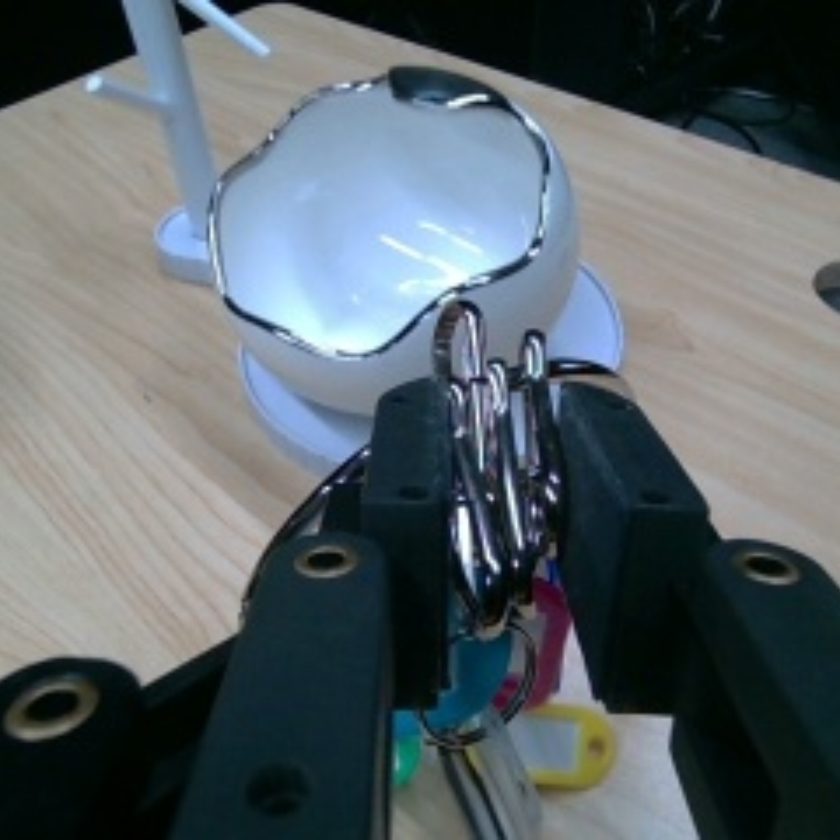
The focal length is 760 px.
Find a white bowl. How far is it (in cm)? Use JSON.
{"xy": [376, 211], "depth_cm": 27.3}
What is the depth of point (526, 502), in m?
0.094
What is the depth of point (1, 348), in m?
0.364
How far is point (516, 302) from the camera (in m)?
0.244
